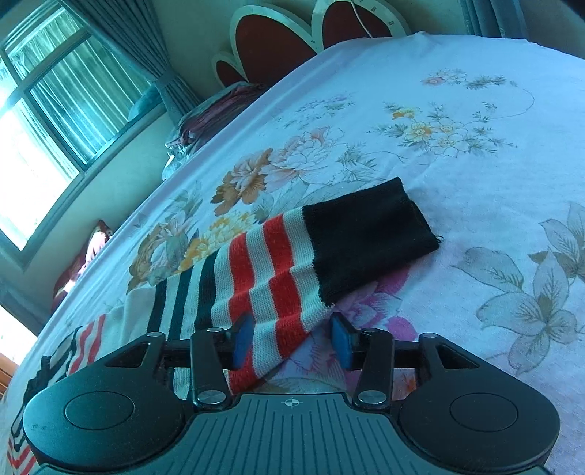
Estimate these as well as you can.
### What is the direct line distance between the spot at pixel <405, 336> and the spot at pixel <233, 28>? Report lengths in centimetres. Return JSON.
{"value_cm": 153.9}

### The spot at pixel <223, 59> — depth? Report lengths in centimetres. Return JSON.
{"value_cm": 134.3}

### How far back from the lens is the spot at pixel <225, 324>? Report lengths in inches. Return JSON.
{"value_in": 7.3}

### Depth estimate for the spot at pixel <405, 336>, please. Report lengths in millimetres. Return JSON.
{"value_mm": 129}

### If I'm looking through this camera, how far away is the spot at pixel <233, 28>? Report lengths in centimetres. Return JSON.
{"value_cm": 102.7}

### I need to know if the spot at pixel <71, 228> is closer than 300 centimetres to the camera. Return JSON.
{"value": true}

